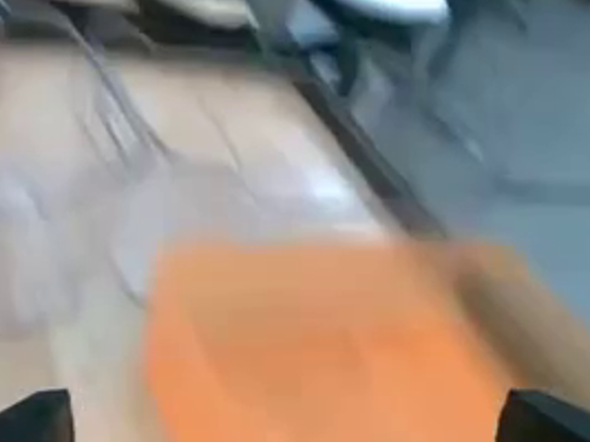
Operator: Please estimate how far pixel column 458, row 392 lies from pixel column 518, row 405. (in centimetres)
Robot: 36.7cm
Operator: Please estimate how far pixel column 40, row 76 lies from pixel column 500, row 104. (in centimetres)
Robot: 317.2cm
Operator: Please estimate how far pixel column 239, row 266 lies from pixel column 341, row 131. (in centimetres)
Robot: 30.6cm
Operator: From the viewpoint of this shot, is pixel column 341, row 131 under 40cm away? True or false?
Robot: False
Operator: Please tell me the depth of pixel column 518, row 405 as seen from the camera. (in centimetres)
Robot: 10.1cm
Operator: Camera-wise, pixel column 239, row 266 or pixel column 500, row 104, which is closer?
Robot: Pixel column 239, row 266
